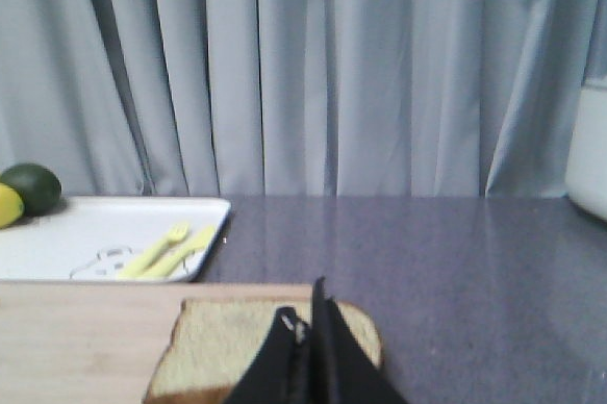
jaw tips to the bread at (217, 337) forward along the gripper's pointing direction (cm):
19
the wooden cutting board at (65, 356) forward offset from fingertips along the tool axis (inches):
8
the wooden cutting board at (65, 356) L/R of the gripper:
left
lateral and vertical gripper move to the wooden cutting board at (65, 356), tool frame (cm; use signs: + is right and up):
-16, -15
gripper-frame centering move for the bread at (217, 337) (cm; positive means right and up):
-6, -13
